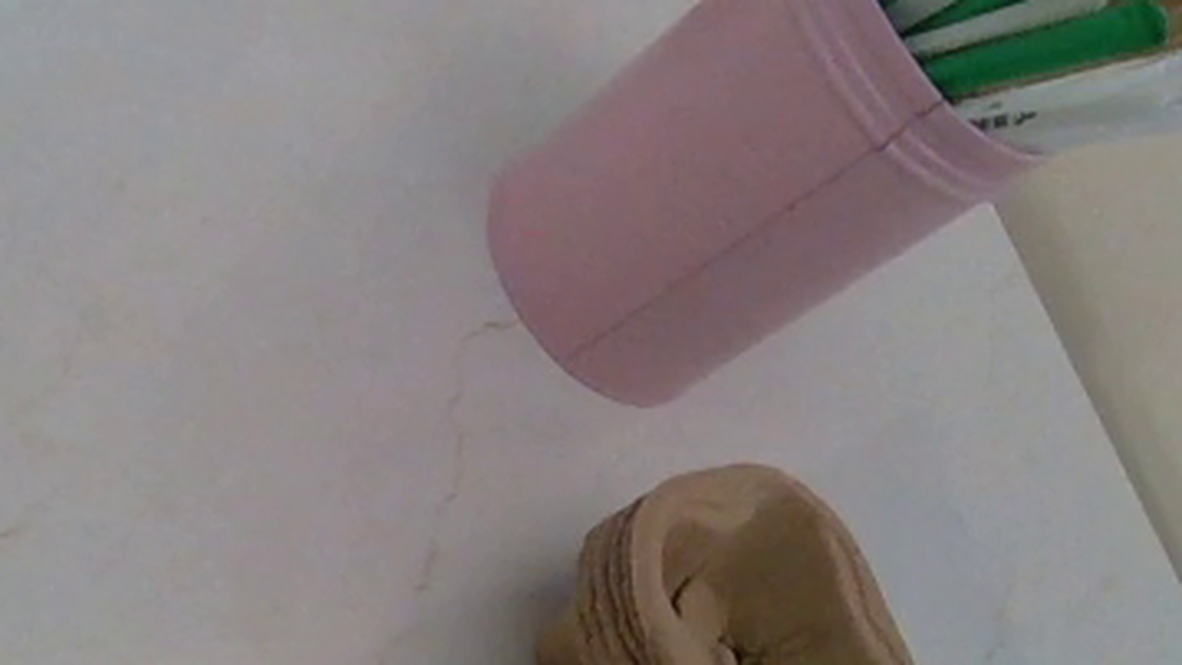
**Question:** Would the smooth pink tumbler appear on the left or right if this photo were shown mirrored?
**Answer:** Left

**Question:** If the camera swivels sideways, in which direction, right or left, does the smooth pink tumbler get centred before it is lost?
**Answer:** Right

